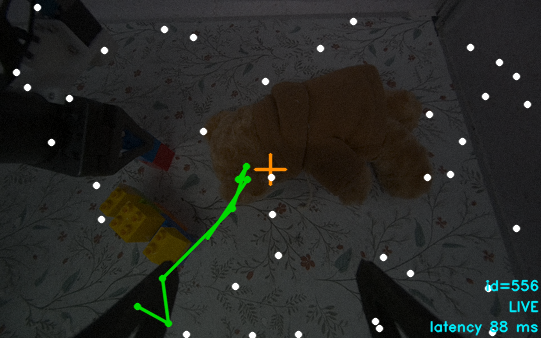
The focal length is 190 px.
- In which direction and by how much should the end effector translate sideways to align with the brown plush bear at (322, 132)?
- Right by 5.7 centimeters
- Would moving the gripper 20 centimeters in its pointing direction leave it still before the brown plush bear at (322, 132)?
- No
